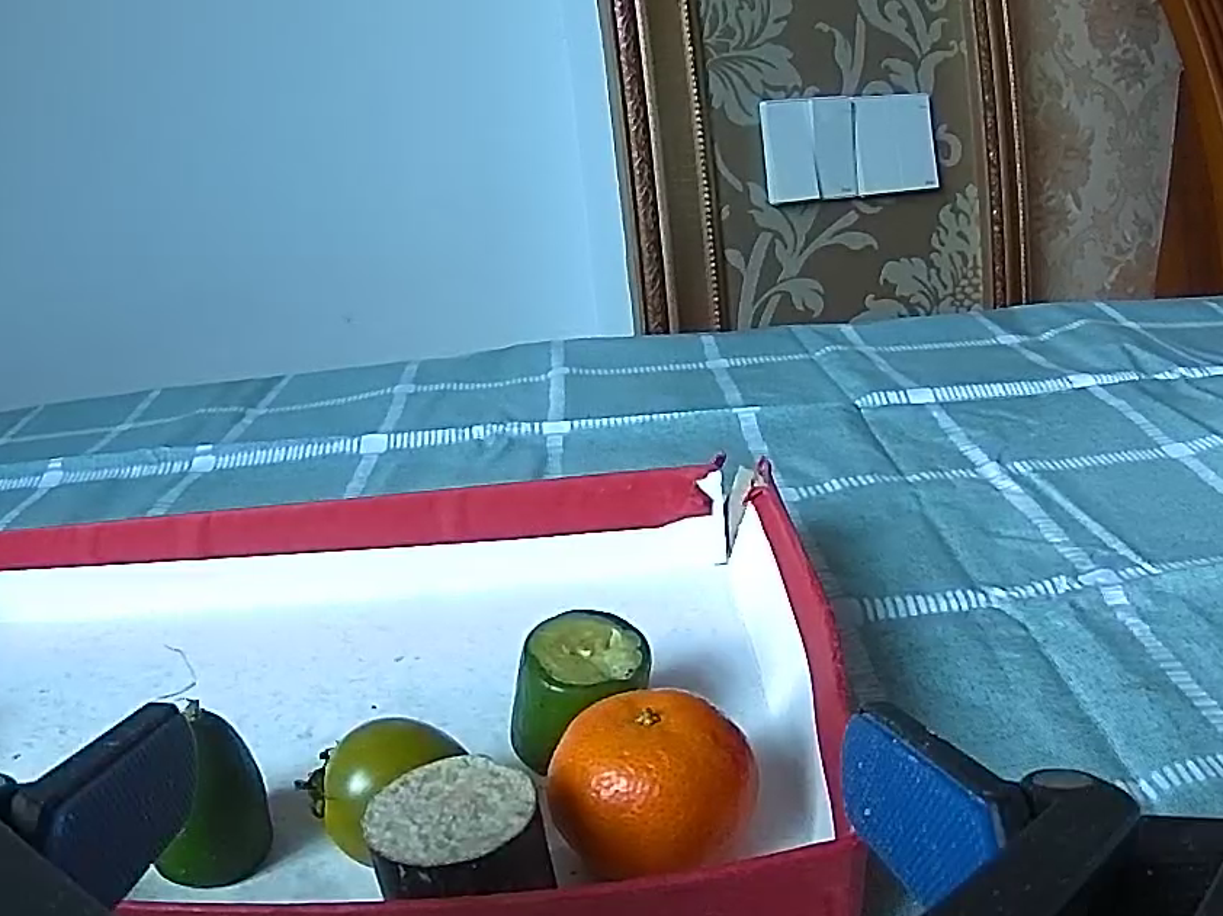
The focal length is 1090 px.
Which wording, farther from or closer to, turns 'the wall switch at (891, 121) is ___ the lens than the corky stub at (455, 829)' into an incorrect statement?
=> closer to
Panning a tight window horizontally from the corky stub toward the wall switch: is that a pan to the left or right?
=> right
Does nudging the corky stub on its left side, as the camera sees it, move it farther or closer, relative to the wall switch?
=> closer
If two balls were rolled at equal speed straight from the camera, one to the corky stub and one to the wall switch, which object would be hit later, the corky stub or the wall switch?
=> the wall switch
